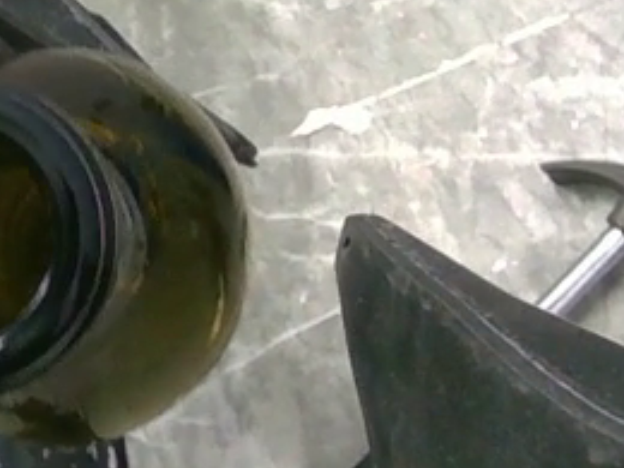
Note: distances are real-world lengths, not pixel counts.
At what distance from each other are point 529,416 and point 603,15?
1.128ft

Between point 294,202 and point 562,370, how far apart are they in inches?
13.57

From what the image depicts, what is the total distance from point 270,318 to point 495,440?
328mm

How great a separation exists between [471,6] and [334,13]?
2.34 inches

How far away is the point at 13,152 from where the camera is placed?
0.087 meters

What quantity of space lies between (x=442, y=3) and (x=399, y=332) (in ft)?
1.094

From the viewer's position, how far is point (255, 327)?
42.6 centimetres

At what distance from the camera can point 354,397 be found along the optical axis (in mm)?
402

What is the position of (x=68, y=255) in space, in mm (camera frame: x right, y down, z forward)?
(-20, 2, 85)

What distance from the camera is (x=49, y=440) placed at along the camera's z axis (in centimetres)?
18.5

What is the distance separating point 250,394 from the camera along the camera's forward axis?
1.370ft

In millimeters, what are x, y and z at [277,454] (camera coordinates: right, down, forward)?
(-15, 81, 406)

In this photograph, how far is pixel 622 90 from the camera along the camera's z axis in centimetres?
39.8

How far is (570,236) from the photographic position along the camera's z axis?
38.9 cm

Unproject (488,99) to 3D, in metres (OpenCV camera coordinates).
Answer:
(0.065, -0.052, 0.417)

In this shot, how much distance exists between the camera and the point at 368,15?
451mm

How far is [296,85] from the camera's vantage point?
0.454 meters

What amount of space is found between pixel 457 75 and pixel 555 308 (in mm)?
104
